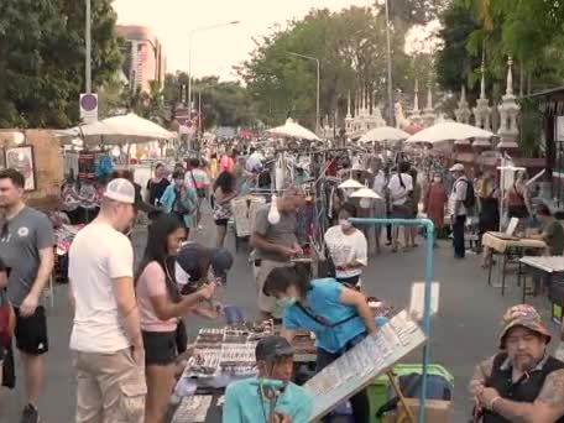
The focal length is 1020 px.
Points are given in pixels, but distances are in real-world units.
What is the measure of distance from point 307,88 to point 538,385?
6969 cm

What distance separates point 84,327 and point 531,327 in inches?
93.2

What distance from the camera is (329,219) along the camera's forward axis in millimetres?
14960

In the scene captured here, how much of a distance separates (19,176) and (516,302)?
306 inches

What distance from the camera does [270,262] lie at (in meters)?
9.88

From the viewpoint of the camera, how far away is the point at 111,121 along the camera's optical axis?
70.7 ft

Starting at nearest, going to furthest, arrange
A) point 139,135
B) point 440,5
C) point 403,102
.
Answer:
point 139,135
point 440,5
point 403,102

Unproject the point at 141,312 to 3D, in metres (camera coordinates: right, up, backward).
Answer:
(-0.86, -0.62, -6.21)

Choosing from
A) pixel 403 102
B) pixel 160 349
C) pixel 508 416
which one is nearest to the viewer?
pixel 508 416

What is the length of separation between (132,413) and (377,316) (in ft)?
10.6

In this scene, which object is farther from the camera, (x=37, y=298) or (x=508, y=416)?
(x=37, y=298)

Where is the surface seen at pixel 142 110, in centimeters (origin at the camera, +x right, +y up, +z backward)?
(-837, 606, -6124)

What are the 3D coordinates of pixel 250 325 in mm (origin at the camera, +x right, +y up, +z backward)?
(-282, -1021, -9113)

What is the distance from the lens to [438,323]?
11.6m

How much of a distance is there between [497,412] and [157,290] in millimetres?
2241

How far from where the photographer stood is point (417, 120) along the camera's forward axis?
42.1m

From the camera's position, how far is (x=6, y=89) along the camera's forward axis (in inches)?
1365

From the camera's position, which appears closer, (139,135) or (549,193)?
(139,135)

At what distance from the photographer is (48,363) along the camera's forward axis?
9.46 meters

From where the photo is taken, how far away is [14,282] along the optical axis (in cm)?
699

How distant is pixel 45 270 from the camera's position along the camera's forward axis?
22.7ft

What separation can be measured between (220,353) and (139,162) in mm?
28263

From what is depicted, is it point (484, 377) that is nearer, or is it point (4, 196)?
point (484, 377)
